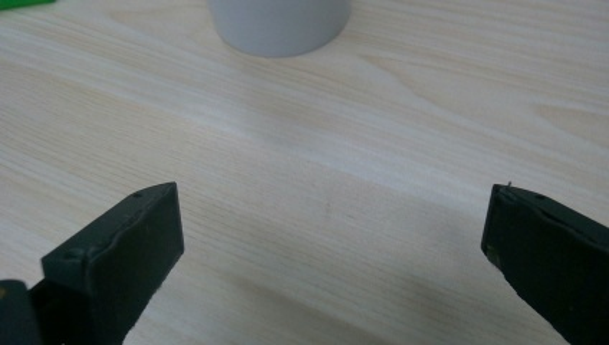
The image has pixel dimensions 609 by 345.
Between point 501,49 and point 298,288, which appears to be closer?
point 298,288

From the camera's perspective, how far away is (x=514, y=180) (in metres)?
0.133

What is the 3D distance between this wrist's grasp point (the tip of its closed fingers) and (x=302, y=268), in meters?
0.033

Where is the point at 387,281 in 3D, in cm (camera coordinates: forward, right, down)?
(11.7, 3.1, 4.1)

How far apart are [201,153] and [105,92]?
0.070 meters

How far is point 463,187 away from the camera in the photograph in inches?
5.21

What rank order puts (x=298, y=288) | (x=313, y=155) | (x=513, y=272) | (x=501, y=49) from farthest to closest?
(x=501, y=49) → (x=313, y=155) → (x=298, y=288) → (x=513, y=272)

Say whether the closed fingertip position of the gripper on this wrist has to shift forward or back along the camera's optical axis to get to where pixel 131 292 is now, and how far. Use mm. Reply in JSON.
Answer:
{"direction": "back", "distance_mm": 48}

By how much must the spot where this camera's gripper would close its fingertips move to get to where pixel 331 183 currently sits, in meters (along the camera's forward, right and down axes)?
(0.023, 0.003, -0.002)

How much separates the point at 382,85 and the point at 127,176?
130mm

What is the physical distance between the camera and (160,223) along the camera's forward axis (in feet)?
0.244

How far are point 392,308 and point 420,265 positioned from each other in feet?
0.064

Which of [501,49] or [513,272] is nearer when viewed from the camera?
[513,272]

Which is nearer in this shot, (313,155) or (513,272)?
(513,272)

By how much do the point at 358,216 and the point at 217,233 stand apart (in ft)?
0.190

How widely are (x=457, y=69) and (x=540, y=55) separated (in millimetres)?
46

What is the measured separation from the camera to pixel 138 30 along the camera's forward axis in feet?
0.609

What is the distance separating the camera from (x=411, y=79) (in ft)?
0.525

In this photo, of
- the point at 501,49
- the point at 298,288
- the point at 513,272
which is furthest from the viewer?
the point at 501,49

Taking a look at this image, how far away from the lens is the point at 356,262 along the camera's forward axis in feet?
0.394

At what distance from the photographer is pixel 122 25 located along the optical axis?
188 millimetres

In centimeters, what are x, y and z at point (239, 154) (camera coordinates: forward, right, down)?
(14.4, -3.0, -0.8)

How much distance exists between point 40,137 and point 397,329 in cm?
18.3

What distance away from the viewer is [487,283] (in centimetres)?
11.5

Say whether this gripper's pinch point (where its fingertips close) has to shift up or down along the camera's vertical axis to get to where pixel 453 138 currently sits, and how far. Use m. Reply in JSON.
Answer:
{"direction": "up", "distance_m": 0.022}

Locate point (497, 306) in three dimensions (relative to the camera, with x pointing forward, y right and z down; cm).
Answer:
(11.1, 7.0, 4.8)

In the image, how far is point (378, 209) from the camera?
0.130m
